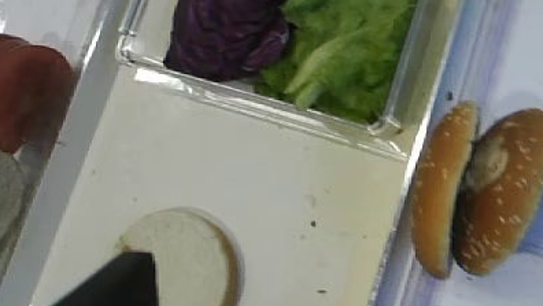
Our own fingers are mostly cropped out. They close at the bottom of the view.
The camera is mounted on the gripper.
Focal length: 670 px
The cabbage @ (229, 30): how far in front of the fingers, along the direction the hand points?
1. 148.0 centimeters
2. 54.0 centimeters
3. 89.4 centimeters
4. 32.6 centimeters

4. 32.6 centimeters

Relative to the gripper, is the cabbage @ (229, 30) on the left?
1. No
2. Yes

2. Yes

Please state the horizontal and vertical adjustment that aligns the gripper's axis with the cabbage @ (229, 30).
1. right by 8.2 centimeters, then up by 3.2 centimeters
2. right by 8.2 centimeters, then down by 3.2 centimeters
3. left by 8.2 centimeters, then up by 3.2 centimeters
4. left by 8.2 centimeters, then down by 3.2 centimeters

4. left by 8.2 centimeters, then down by 3.2 centimeters

